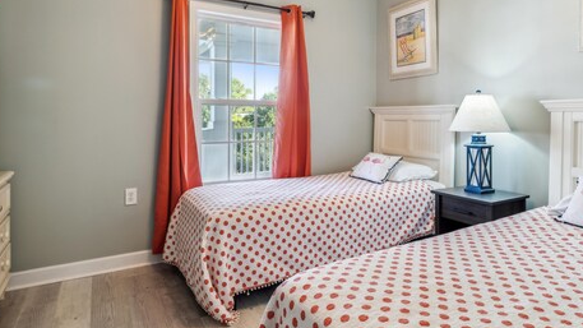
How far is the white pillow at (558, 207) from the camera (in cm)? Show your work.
Opposite edges: (548, 212), (572, 196)
Real span ≈ 15.8 cm
Span in the image = √((572 - 548)² + (212 - 196)²) = 29 px
Focal length ≈ 380 px
Depth = focal length × real span / span in the image = 380 × 15.8 / 29 = 207.0 cm
